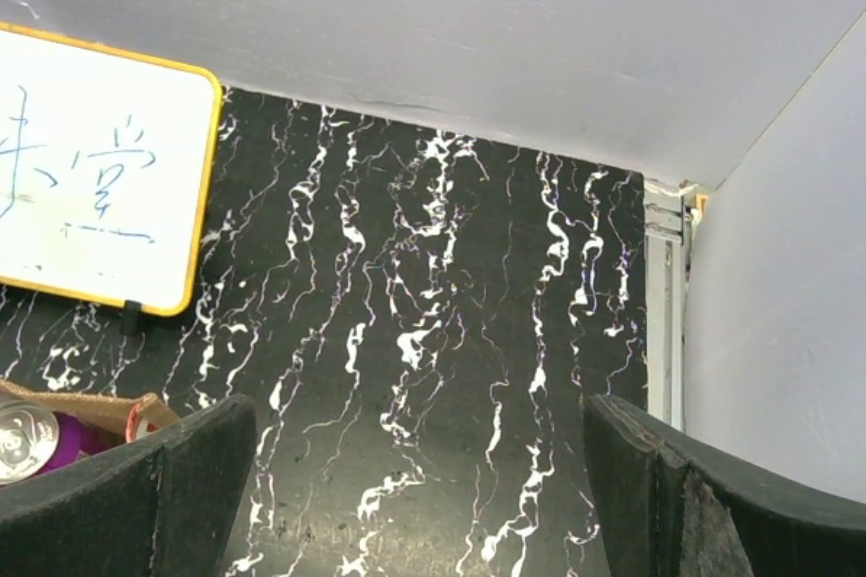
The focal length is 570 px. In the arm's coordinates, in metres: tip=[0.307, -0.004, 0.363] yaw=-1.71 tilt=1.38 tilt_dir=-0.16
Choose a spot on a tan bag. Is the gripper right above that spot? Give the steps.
Tan bag: at (106, 413)
Where the gripper would land: (381, 569)
Gap right in the picture ~ -0.175 m
Gap up in the picture ~ 0.072 m
Picture right, in the arm's axes = (cos(yaw), sin(yaw)) = (cos(-1.71), sin(-1.71)) = (-0.139, -0.990)
Picture up, in the arm's axes = (-sin(yaw), cos(yaw)) = (0.990, -0.139)
Move = gap right * picture right + gap up * picture up = -0.175 * (-0.139, -0.990) + 0.072 * (0.990, -0.139) = (0.096, 0.163) m
New position = tip + move = (0.307, -0.004) + (0.096, 0.163) = (0.403, 0.159) m
Length of the move = sqrt(0.096**2 + 0.163**2) = 0.189 m
Lined up (within 0.02 m)? 0.189 >= 0.02, so no
